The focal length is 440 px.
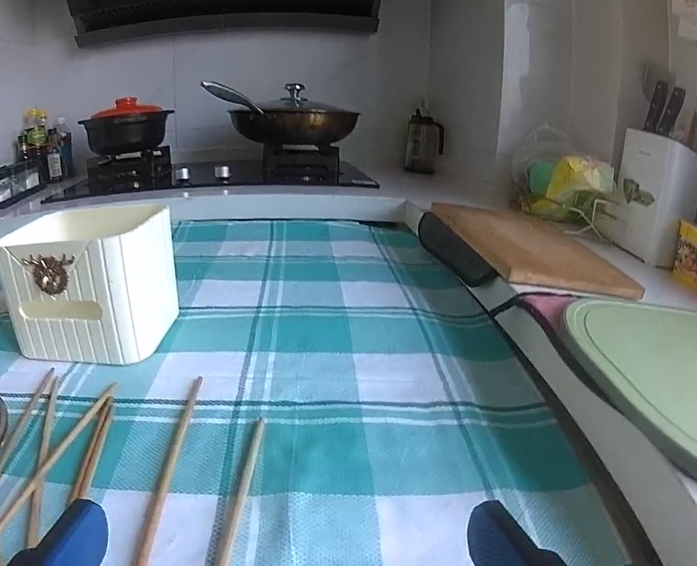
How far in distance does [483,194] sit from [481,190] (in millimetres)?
19

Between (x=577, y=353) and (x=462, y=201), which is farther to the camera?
(x=462, y=201)

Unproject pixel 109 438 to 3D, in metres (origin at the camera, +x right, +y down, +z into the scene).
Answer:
(-0.177, 0.110, 0.274)

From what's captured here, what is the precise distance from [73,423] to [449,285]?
48.6cm

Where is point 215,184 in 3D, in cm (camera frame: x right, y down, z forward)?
(-26.8, -21.4, 87.4)

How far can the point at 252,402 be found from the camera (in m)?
0.332

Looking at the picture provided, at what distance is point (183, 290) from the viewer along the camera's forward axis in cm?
52.3

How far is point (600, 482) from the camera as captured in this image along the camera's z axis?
0.896 ft

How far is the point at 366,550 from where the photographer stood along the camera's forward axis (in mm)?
215

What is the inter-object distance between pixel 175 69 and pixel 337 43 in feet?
1.621

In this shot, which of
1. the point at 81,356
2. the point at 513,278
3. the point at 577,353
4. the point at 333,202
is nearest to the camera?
the point at 577,353

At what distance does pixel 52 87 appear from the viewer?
1086mm

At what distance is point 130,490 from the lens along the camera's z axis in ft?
0.762

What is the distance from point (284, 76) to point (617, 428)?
1.280 meters

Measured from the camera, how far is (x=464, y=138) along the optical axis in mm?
1072

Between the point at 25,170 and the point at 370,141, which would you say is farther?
the point at 370,141

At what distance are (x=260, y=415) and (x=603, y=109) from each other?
2.987 ft

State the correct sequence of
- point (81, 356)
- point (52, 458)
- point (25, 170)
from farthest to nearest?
point (25, 170) → point (81, 356) → point (52, 458)

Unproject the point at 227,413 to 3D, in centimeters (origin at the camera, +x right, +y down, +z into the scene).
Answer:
(-9.3, 9.9, 31.6)

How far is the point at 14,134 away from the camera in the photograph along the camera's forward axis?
3.207 ft

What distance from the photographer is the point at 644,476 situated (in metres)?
0.225

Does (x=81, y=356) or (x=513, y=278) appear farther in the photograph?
(x=513, y=278)

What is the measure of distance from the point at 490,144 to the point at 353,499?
0.897 meters
